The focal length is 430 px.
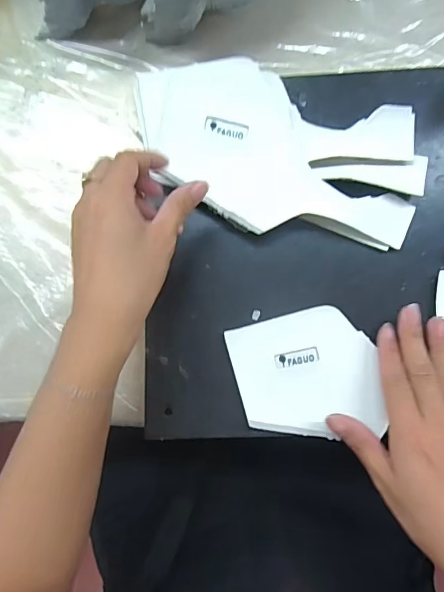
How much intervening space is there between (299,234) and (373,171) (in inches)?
2.96

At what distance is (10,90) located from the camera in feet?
1.30

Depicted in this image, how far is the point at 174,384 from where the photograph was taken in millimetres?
346

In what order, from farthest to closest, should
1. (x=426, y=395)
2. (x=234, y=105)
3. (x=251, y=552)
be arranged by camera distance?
(x=251, y=552) → (x=234, y=105) → (x=426, y=395)

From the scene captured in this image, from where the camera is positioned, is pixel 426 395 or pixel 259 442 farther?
pixel 259 442

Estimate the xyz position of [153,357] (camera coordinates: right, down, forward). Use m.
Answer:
(-0.055, 0.050, 0.349)

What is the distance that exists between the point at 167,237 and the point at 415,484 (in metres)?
0.23

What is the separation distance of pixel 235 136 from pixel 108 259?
15.2cm

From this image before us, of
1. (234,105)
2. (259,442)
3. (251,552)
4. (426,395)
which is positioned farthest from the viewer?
(259,442)

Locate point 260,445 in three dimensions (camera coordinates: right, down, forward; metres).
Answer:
(0.037, 0.143, 0.413)

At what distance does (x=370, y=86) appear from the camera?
1.167 ft

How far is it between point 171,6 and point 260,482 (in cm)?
42.7

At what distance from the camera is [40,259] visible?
15.03 inches

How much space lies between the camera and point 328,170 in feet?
1.09

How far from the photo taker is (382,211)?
33.8 cm

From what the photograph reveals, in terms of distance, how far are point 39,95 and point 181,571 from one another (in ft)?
1.45

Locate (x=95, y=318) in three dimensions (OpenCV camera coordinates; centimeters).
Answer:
(-7.7, 1.4, 26.0)

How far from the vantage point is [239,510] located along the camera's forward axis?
390mm

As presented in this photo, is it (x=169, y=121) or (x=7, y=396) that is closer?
(x=169, y=121)

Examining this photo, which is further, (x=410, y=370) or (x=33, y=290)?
(x=33, y=290)

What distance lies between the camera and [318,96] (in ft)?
1.17

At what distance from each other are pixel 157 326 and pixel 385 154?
0.23 metres

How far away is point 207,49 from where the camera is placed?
393mm
